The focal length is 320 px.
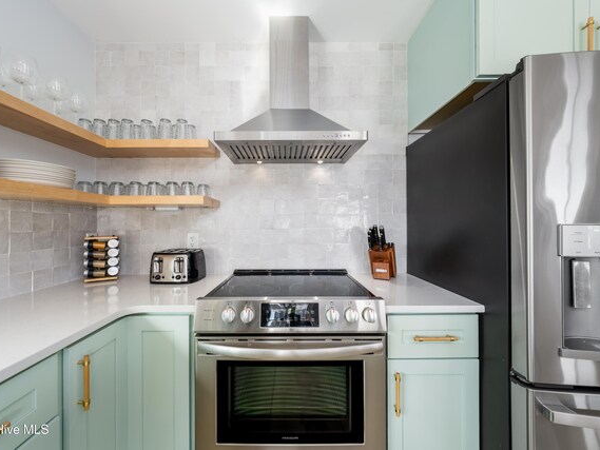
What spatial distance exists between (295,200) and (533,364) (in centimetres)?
143

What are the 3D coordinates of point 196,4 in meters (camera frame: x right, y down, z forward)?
(-0.55, -1.18, 1.71)

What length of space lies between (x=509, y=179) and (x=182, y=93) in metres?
1.90

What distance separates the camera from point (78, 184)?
69.4 inches

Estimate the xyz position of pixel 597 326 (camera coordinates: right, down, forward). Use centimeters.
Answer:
(99, 34, 111)

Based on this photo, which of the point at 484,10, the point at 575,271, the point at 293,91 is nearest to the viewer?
the point at 575,271

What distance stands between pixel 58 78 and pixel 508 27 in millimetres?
1973

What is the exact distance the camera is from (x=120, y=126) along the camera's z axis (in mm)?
1785

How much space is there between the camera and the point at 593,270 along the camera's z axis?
1.09 m

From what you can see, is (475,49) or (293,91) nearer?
(475,49)

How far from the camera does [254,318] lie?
1333 mm

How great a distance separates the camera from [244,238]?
6.92ft

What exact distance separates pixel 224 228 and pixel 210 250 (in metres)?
0.17

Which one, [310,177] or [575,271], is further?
[310,177]

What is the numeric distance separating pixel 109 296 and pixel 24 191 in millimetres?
586

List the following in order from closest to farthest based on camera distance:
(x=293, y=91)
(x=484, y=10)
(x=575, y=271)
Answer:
(x=575, y=271) → (x=484, y=10) → (x=293, y=91)

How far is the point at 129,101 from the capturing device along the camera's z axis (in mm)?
2077

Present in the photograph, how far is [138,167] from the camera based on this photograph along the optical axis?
6.81 feet

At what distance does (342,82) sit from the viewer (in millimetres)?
2115

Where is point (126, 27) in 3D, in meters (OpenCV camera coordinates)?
(-1.05, -1.19, 1.91)

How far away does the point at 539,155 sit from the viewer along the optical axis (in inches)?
42.6

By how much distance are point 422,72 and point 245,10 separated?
1.05 m

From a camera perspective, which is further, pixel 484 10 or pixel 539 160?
pixel 484 10
